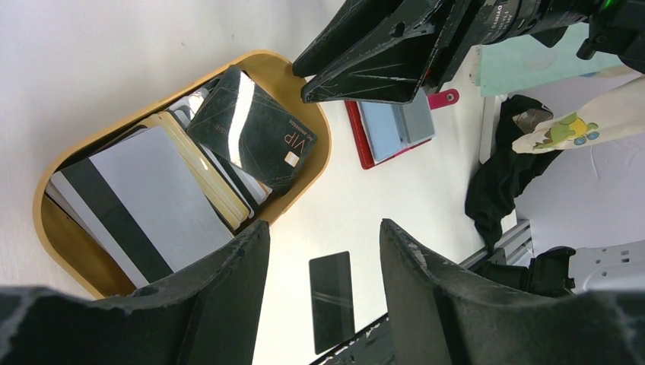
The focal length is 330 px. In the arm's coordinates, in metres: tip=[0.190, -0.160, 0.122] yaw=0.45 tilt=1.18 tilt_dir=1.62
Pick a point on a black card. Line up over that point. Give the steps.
Black card: at (243, 125)
Going straight down, the gripper lands at: (211, 227)
Offset right in the image ≈ 0.002 m
Offset up in the image ≈ 0.067 m
Image right, in the arm's axes = (cos(yaw), sin(yaw)) = (cos(0.45), sin(0.45)) = (0.900, 0.435)
Image up, in the arm's axes = (-sin(yaw), cos(yaw)) = (-0.435, 0.900)
Move = offset right · image right + offset up · image up = 0.002 · (0.900, 0.435) + 0.067 · (-0.435, 0.900) = (-0.027, 0.061) m
New position = tip + move = (0.190, -0.160) + (-0.027, 0.061) = (0.163, -0.099) m
Length of the move = √((-0.027)² + 0.061²) = 0.067 m
Lined up already (within 0.02 m)? 0.067 ≥ 0.02, so no
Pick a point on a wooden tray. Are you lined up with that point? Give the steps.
Wooden tray: at (74, 250)
Going straight down, the gripper lands at: (211, 227)
Offset right in the image ≈ -0.082 m
Offset up in the image ≈ -0.011 m
Image right, in the arm's axes = (cos(yaw), sin(yaw)) = (cos(0.45), sin(0.45)) = (0.900, 0.435)
Image up, in the arm's axes = (-sin(yaw), cos(yaw)) = (-0.435, 0.900)
Move = offset right · image right + offset up · image up = -0.082 · (0.900, 0.435) + (-0.011) · (-0.435, 0.900) = (-0.069, -0.046) m
New position = tip + move = (0.190, -0.160) + (-0.069, -0.046) = (0.121, -0.206) m
Length of the move = √((-0.069)² + (-0.046)²) = 0.083 m
Lined up (within 0.02 m)? 0.083 ≥ 0.02, so no
